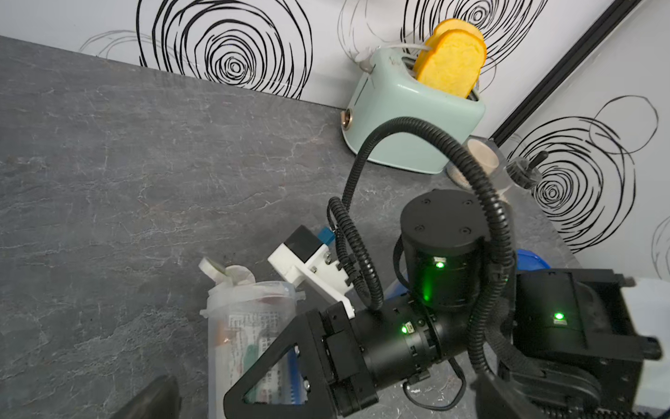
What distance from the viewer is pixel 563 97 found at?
2.656ft

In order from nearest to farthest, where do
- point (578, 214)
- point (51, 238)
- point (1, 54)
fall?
point (51, 238), point (1, 54), point (578, 214)

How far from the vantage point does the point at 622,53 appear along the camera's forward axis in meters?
0.706

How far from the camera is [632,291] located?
0.213m

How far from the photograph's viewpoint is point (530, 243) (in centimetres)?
67.8

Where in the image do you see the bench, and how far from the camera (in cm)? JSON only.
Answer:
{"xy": [50, 194], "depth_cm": 34.6}

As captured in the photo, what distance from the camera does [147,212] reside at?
380mm

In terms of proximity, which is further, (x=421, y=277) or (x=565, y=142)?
(x=565, y=142)

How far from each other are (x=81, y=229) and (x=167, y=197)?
98 millimetres

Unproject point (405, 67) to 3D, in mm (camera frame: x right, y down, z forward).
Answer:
(118, -225, 535)

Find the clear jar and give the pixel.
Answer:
(251,315)

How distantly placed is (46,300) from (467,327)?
1.223ft

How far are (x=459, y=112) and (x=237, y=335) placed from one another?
1.597 feet

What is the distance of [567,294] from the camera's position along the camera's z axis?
22.0 centimetres

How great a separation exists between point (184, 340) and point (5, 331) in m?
0.147

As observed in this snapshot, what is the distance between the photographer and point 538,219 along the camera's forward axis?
75.3cm

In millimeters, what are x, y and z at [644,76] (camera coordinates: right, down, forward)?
(640, -259, 674)

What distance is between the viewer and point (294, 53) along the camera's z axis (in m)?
0.620

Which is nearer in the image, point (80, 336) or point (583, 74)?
point (80, 336)
